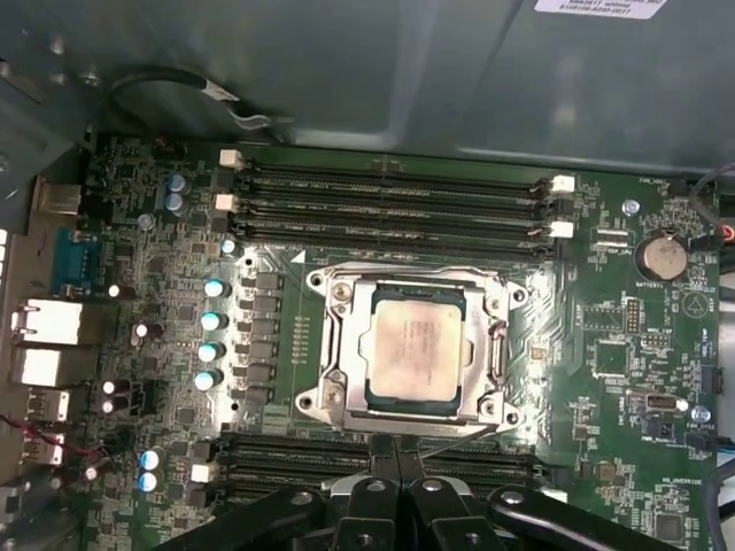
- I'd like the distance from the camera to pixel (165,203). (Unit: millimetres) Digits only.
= 204
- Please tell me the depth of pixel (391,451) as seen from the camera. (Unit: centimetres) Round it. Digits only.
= 14
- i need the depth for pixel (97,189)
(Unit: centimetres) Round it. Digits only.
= 21
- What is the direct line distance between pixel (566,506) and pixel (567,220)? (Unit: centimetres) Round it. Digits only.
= 13
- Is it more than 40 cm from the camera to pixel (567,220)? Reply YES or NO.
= NO
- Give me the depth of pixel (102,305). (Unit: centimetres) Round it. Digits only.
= 19
